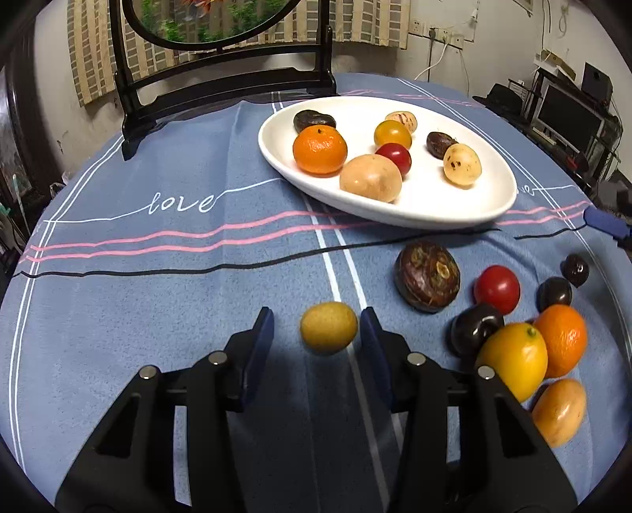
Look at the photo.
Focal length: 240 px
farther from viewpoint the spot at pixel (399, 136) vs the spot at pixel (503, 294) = spot at pixel (399, 136)
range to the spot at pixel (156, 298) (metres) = 0.124
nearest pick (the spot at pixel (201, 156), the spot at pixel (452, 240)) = spot at pixel (452, 240)
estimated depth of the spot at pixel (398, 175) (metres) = 0.159
